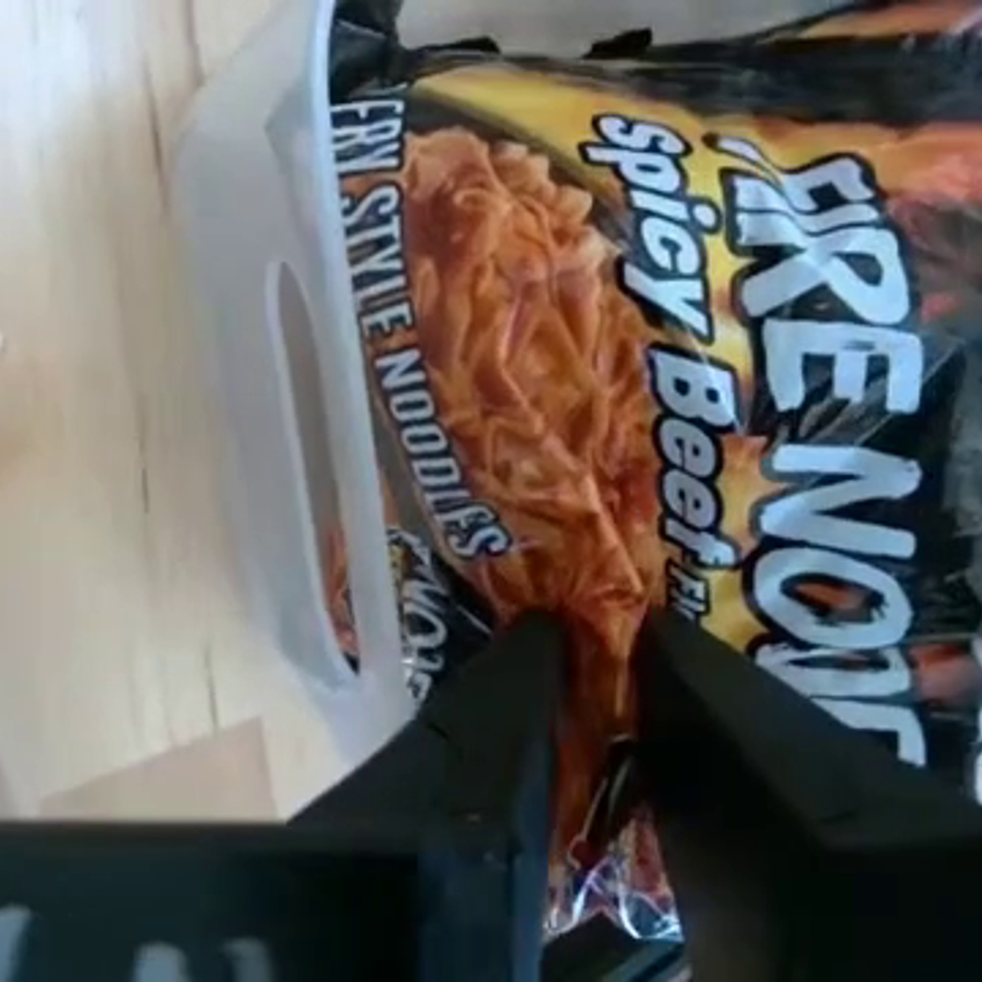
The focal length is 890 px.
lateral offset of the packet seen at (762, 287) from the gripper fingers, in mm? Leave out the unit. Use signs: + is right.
16
